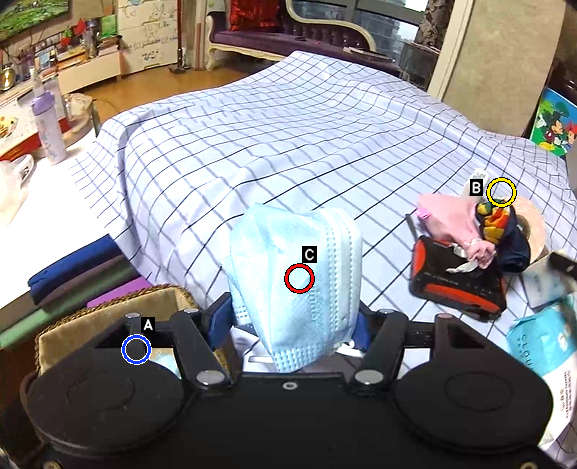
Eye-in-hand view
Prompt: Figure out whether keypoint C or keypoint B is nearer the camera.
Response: Keypoint C sits closer.

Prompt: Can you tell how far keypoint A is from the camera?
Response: Estimated at 68 mm.

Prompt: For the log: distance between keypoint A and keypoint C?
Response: It's about 68 mm.

